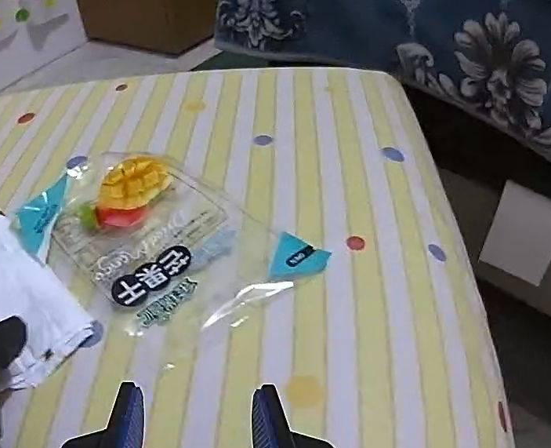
(1) How far does the camera sit from the spot at (176,262)? I need it in centimetres. Reply in plain English.
Solution: Depth: 22.8 centimeters.
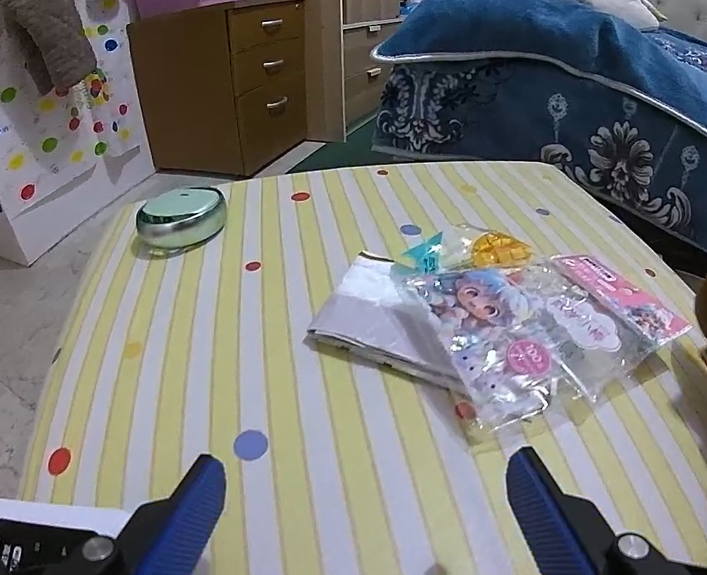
(2) How far does the camera sit from the spot at (398,295)? I need it in centimetres. Reply in plain English.
Solution: Depth: 22.7 centimeters.
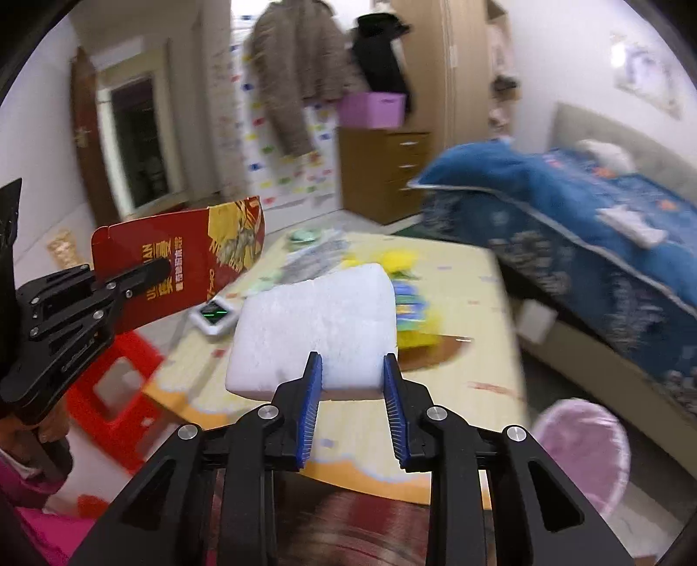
(3) How far does the camera sit from the spot at (171,370)? I need it in centimetres. Reply in plain English.
Solution: Depth: 30.3 centimeters.
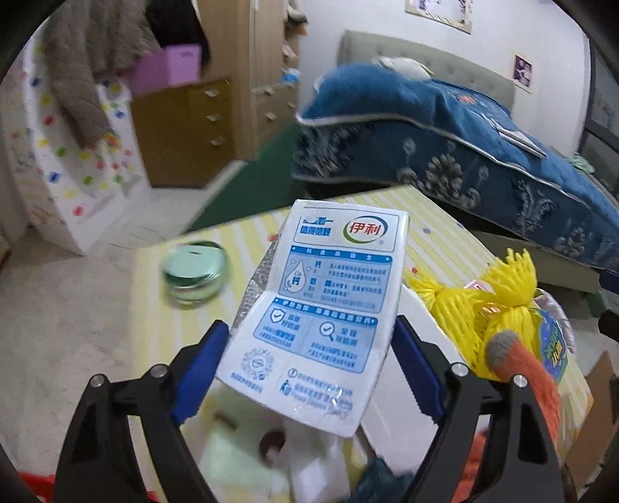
(4) How far does the camera sit from the spot at (417,383)? I need it in centimetres. Reply in plain English.
Solution: Depth: 7.5 centimeters.
